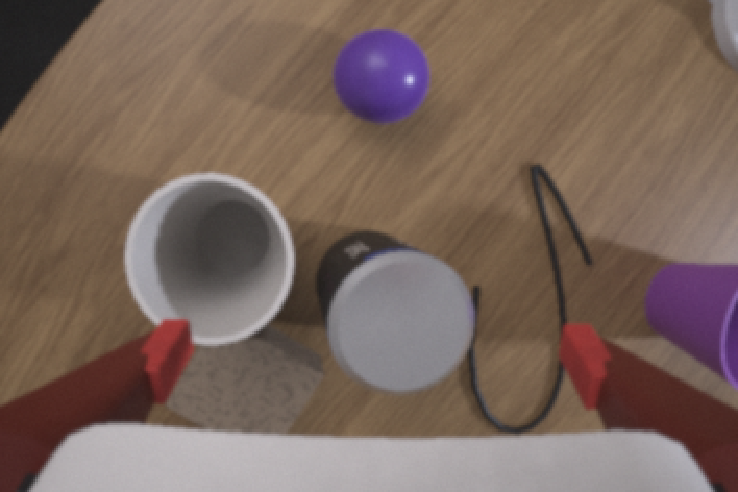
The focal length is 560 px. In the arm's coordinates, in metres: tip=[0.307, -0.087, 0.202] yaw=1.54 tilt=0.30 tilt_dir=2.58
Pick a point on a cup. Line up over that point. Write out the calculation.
Cup: at (209, 257)
Spot straight below the gripper: (324, 248)
Error right in the image: about -0.073 m
Error up in the image: about -0.004 m
Image right, in the arm's axes = (cos(yaw), sin(yaw)) = (cos(1.54), sin(1.54)) = (0.031, 1.000)
Image up, in the arm's axes = (-sin(yaw), cos(yaw)) = (-1.000, 0.031)
Move = error right * image right + error up * image up = -0.073 * (0.031, 1.000) + (-0.004) * (-1.000, 0.031) = (0.002, -0.073) m
New position = tip + move = (0.307, -0.087) + (0.002, -0.073) = (0.309, -0.160) m
Length of the move = sqrt(0.002^2 + (-0.073)^2) = 0.073 m
Lined up before the move (within 0.02 m)? 0.073 >= 0.02, so no
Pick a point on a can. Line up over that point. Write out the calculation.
Can: at (392, 313)
Spot straight below the gripper: (324, 248)
Error right in the image: about 0.021 m
Error up in the image: about -0.014 m
Image right, in the arm's axes = (cos(yaw), sin(yaw)) = (cos(1.54), sin(1.54)) = (0.031, 1.000)
Image up, in the arm's axes = (-sin(yaw), cos(yaw)) = (-1.000, 0.031)
Move = error right * image right + error up * image up = 0.021 * (0.031, 1.000) + (-0.014) * (-1.000, 0.031) = (0.015, 0.021) m
New position = tip + move = (0.307, -0.087) + (0.015, 0.021) = (0.322, -0.066) m
Length of the move = sqrt(0.015^2 + 0.021^2) = 0.026 m
Lined up before the move (within 0.02 m)? 0.026 >= 0.02, so no
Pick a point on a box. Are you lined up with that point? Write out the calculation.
Box: at (249, 384)
Spot straight below the gripper: (324, 248)
Error right in the image: about -0.048 m
Error up in the image: about -0.075 m
Image right, in the arm's axes = (cos(yaw), sin(yaw)) = (cos(1.54), sin(1.54)) = (0.031, 1.000)
Image up, in the arm's axes = (-sin(yaw), cos(yaw)) = (-1.000, 0.031)
Move = error right * image right + error up * image up = -0.048 * (0.031, 1.000) + (-0.075) * (-1.000, 0.031) = (0.074, -0.050) m
New position = tip + move = (0.307, -0.087) + (0.074, -0.050) = (0.381, -0.137) m
Length of the move = sqrt(0.074^2 + (-0.050)^2) = 0.089 m
Lined up (within 0.02 m)? 0.089 >= 0.02, so no
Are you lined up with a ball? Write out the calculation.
Ball: at (380, 76)
Spot straight below the gripper: (324, 248)
Error right in the image: about 0.026 m
Error up in the image: about 0.100 m
Image right, in the arm's axes = (cos(yaw), sin(yaw)) = (cos(1.54), sin(1.54)) = (0.031, 1.000)
Image up, in the arm's axes = (-sin(yaw), cos(yaw)) = (-1.000, 0.031)
Move = error right * image right + error up * image up = 0.026 * (0.031, 1.000) + 0.100 * (-1.000, 0.031) = (-0.099, 0.029) m
New position = tip + move = (0.307, -0.087) + (-0.099, 0.029) = (0.208, -0.058) m
Length of the move = sqrt((-0.099)^2 + 0.029^2) = 0.103 m
Lined up (within 0.02 m)? 0.103 >= 0.02, so no
